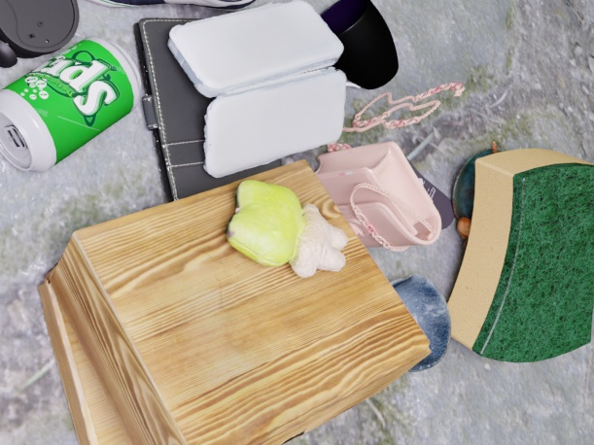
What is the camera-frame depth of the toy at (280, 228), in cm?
80.9
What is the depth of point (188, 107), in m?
0.97
